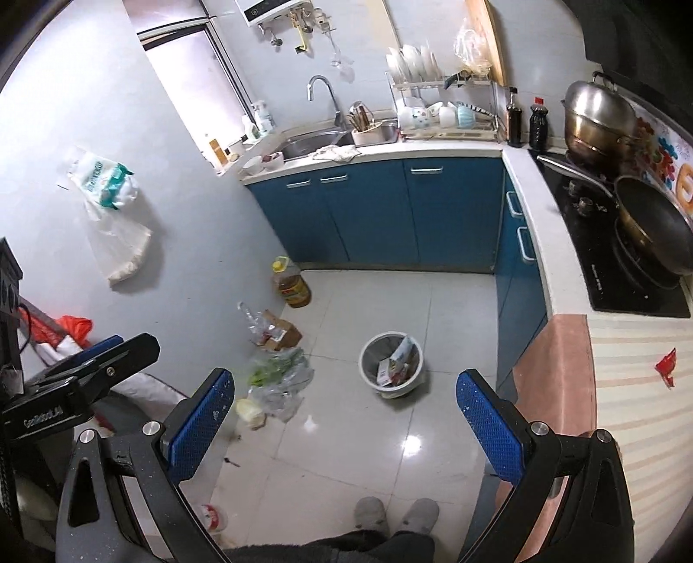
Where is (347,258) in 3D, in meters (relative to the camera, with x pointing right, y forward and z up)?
(0.013, 1.573, 0.195)

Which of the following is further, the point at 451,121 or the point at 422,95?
the point at 422,95

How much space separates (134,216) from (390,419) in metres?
1.323

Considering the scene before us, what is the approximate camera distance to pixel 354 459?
1.001m

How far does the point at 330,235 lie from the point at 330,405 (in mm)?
886

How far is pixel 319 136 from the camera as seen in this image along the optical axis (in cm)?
134.6

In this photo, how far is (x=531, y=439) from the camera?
0.062 metres

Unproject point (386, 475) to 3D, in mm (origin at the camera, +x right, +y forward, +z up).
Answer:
(174, 919, -767)

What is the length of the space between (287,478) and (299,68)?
2.114 m

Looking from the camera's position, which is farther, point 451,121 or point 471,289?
point 471,289

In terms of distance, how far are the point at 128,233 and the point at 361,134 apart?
1066 mm

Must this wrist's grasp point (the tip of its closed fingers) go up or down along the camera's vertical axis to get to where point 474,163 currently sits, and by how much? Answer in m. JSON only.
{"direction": "up", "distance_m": 0.531}

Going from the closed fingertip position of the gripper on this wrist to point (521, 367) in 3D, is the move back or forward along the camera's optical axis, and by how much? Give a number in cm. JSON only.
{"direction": "forward", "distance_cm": 38.0}

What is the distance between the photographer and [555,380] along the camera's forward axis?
323 millimetres

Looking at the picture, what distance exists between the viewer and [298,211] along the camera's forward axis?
135.0cm

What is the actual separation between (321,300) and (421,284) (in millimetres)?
601

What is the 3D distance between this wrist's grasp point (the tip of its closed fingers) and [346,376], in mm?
1202

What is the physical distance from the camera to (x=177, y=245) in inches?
36.78

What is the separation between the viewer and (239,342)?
129.9cm

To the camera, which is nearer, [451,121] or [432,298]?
[451,121]

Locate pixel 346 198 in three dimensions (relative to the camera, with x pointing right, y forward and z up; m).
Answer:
(0.004, 1.198, 0.438)

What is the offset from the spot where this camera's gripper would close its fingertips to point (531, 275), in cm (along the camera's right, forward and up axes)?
(47.3, 43.2, 7.9)

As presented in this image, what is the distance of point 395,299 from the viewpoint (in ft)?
4.771

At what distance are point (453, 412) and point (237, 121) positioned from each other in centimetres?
193.3

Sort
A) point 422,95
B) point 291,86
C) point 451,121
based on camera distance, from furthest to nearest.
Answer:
point 291,86
point 422,95
point 451,121

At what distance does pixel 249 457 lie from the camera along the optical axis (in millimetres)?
1119

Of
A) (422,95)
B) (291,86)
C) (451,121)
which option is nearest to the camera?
(451,121)
